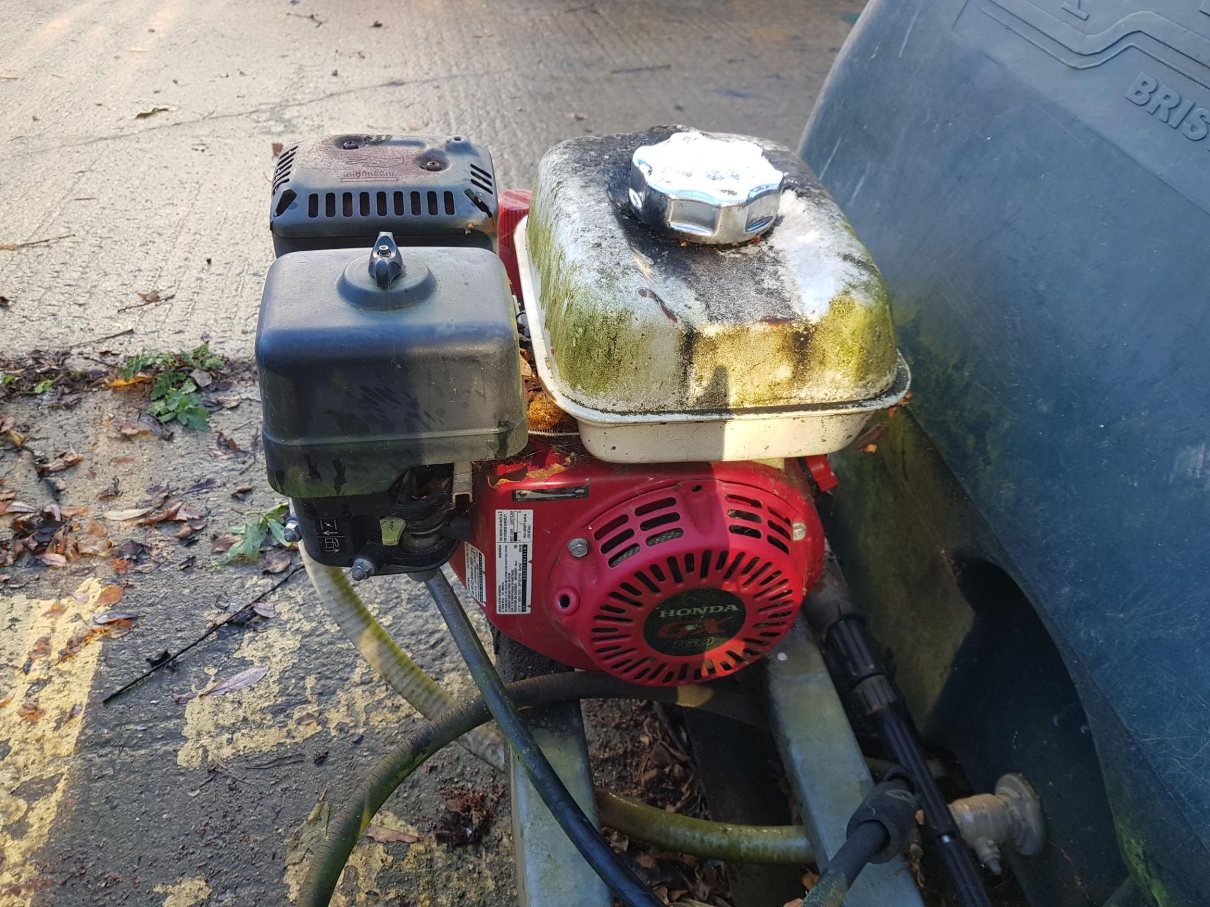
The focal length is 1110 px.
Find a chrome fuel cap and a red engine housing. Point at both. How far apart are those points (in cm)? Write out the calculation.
Chrome fuel cap: at (704, 188), depth ≈ 58.8 cm
Red engine housing: at (641, 562), depth ≈ 59.5 cm
Difference in the image plane ≈ 20.3 cm
Depth difference = 59.5 − 58.8 = 0.7 cm
Distance = √(difference in the image plane² + depth difference²) = √(20.3² + 0.7²) = 20.3 cm
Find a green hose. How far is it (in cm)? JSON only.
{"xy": [706, 833], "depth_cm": 65.6}
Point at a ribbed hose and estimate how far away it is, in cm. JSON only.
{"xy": [391, 654], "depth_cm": 72.9}
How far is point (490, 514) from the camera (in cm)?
61.8
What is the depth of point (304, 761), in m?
0.842
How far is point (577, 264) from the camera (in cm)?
58.3
